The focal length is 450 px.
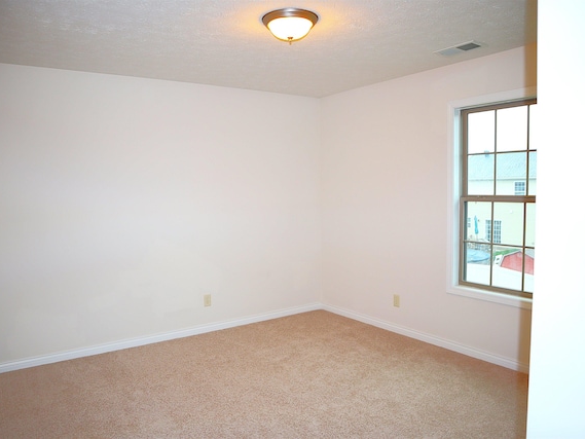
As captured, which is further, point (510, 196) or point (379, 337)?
point (379, 337)

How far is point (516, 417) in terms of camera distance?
2.89m

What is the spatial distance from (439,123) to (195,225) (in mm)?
2540

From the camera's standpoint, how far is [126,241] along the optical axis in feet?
13.7

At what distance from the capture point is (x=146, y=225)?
428cm

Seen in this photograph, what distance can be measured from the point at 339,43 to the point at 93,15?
1656 mm

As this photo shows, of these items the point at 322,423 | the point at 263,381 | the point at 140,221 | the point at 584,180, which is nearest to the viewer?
the point at 584,180

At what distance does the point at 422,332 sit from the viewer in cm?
438

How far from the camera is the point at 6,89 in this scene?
3599 mm

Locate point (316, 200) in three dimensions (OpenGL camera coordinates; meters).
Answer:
(0.28, 0.22, -5.45)

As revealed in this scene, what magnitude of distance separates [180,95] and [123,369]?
2589mm

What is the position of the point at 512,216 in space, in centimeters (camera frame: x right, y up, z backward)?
(182, 3, -376)

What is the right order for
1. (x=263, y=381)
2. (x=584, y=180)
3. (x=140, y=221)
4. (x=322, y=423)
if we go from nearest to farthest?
(x=584, y=180) → (x=322, y=423) → (x=263, y=381) → (x=140, y=221)

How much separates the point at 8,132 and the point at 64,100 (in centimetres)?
52

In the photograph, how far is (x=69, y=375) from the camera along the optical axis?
3580mm

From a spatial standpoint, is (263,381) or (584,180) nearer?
(584,180)

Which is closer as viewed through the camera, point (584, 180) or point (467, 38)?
point (584, 180)

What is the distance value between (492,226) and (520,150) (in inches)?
26.5

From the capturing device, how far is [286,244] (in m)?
5.23

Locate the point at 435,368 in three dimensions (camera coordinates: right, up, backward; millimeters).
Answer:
(1163, -1215, -3693)

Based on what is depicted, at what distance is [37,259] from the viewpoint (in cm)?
377

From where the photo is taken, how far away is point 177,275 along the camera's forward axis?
448 centimetres

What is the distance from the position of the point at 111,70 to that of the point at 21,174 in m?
1.16
